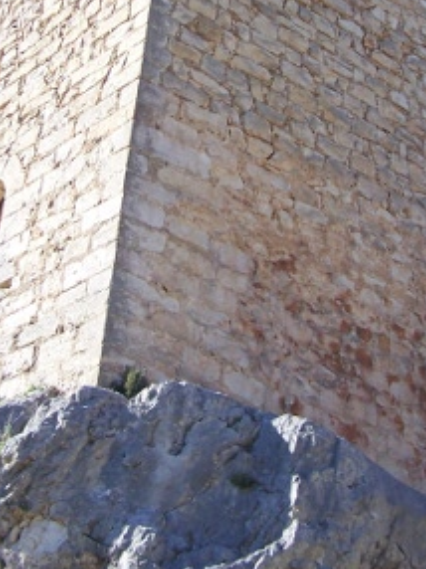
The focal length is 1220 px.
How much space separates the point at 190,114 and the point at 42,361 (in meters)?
1.79

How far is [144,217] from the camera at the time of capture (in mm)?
6823

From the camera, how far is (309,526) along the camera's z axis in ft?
17.7

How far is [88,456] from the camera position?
18.6ft

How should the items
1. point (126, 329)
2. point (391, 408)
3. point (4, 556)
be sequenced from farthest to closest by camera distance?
point (391, 408) > point (126, 329) > point (4, 556)

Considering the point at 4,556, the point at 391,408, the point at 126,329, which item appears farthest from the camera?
the point at 391,408

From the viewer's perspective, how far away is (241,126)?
25.2ft

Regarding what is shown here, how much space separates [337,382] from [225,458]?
1775mm

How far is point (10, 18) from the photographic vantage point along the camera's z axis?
9.29 meters

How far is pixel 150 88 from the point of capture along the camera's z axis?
286 inches

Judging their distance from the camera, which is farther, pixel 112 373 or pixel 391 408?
pixel 391 408

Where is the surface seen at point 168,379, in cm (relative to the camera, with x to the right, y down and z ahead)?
(-24, 49, 652)

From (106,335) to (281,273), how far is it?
1.45 meters

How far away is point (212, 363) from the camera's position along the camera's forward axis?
22.2ft

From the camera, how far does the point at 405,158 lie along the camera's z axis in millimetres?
8714

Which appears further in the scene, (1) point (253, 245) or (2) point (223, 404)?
(1) point (253, 245)

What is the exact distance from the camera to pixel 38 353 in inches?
268

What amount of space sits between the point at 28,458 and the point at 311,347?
227 centimetres

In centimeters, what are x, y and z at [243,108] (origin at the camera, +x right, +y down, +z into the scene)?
(20, -113, 776)

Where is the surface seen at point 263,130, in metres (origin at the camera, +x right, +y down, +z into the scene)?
(0.33, -0.99, 7.80)

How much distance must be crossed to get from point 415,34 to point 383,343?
2.97m

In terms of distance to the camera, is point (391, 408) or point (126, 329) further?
point (391, 408)

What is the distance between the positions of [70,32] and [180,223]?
2.09m
